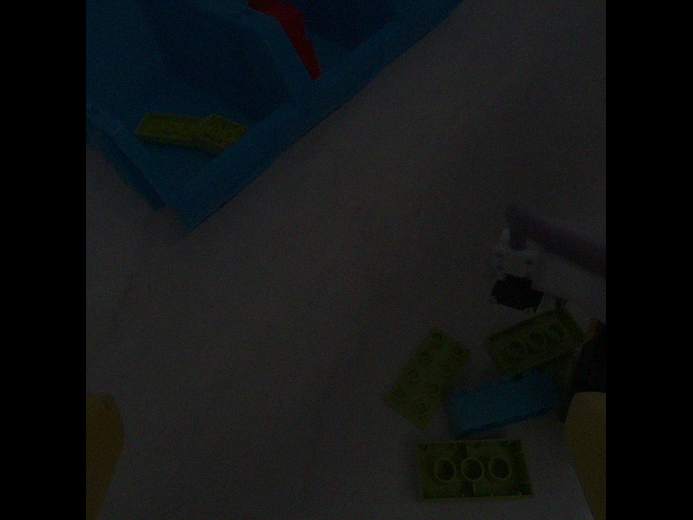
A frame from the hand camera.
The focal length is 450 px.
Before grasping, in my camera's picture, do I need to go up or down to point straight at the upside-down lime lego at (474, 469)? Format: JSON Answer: {"estimate": "down"}
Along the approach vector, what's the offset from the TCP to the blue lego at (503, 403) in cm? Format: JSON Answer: {"estimate_cm": 13.0}
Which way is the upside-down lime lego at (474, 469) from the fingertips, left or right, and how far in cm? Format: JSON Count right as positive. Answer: {"right_cm": 8.0}
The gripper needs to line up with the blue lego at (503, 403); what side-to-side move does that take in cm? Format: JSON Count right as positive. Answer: {"right_cm": 9.8}
